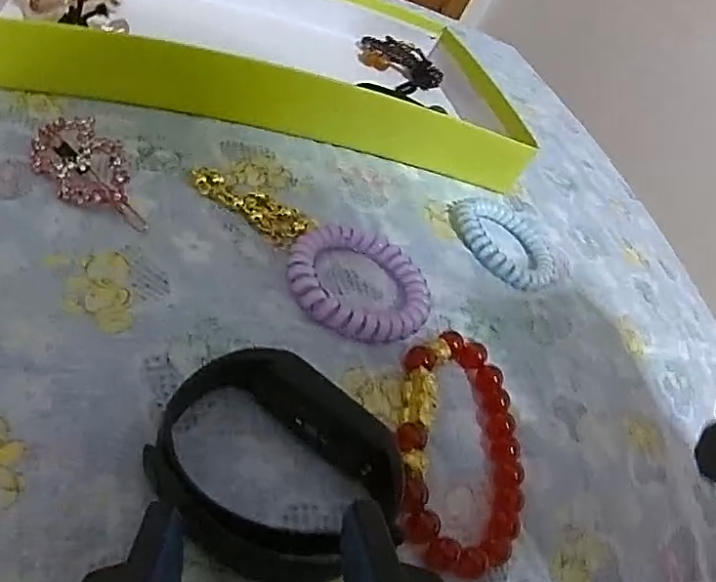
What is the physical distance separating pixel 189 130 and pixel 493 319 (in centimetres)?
14.5

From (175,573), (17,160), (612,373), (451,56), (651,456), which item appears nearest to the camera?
(175,573)

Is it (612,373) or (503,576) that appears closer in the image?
(503,576)

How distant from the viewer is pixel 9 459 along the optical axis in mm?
118

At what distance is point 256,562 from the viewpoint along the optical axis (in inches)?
4.90

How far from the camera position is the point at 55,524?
0.114 metres

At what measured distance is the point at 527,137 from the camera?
1.018 ft

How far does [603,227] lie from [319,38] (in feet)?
0.697

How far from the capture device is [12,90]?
0.207 meters

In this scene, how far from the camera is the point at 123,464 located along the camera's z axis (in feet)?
0.432

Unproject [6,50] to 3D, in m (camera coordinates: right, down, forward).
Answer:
(-0.131, -0.099, 0.193)

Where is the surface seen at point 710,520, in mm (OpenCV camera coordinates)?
(166, 97, 227)

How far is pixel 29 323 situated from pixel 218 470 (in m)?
0.065

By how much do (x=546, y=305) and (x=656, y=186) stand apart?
3.753 ft

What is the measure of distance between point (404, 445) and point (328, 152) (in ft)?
0.485

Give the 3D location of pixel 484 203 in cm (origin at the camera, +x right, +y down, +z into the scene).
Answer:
(6.3, -4.4, 29.1)

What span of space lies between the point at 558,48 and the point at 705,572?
1.390m

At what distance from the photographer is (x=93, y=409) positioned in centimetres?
13.7

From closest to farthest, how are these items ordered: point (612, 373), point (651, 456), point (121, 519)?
point (121, 519), point (651, 456), point (612, 373)

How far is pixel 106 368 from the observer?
0.147m

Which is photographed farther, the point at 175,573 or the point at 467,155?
the point at 467,155

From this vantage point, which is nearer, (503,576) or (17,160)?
(503,576)

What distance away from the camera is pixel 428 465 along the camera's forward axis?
6.83 inches
